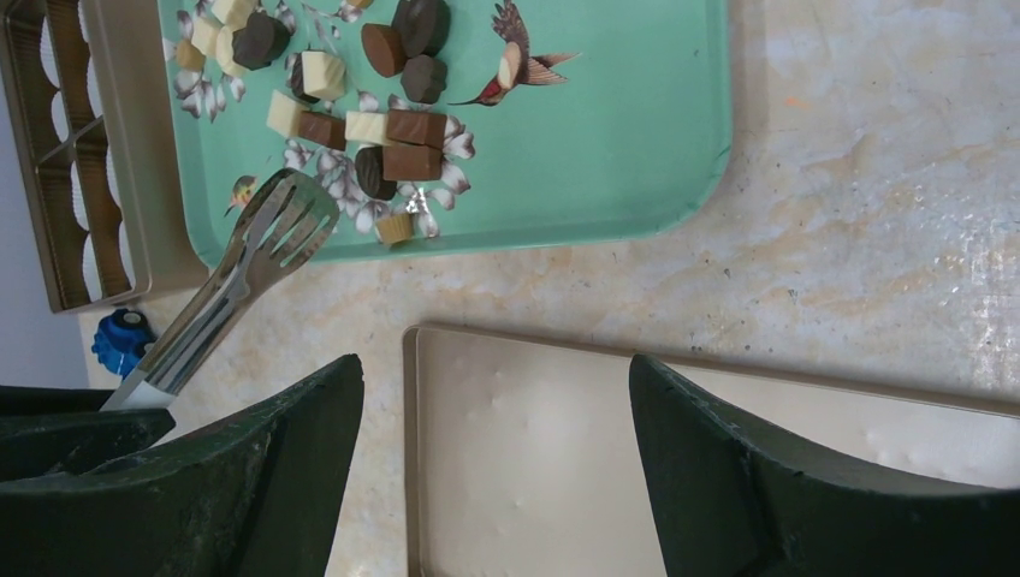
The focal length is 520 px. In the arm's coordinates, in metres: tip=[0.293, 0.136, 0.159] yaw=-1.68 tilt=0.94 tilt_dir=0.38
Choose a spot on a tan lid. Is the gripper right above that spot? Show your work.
Tan lid: at (553, 469)
Where the gripper would land: (648, 315)
Error right in the picture ≈ -0.056 m
Error up in the picture ≈ -0.097 m
Picture right, in the arm's axes = (cos(yaw), sin(yaw)) = (cos(-1.68), sin(-1.68)) = (-0.109, -0.994)
Picture up, in the arm's axes = (-sin(yaw), cos(yaw)) = (0.994, -0.109)
Move = error right × picture right + error up × picture up = -0.056 × (-0.109, -0.994) + (-0.097) × (0.994, -0.109) = (-0.090, 0.066) m
Target = tip + move = (0.293, 0.136) + (-0.090, 0.066) = (0.203, 0.202) m
Distance to move = √((-0.090)² + 0.066²) = 0.112 m
Lined up (within 0.02 m)? 0.112 ≥ 0.02, so no
